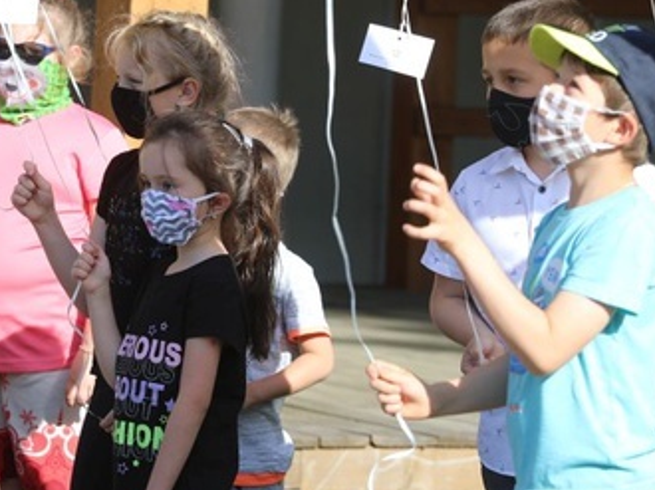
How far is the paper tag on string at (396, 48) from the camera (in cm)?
647.0
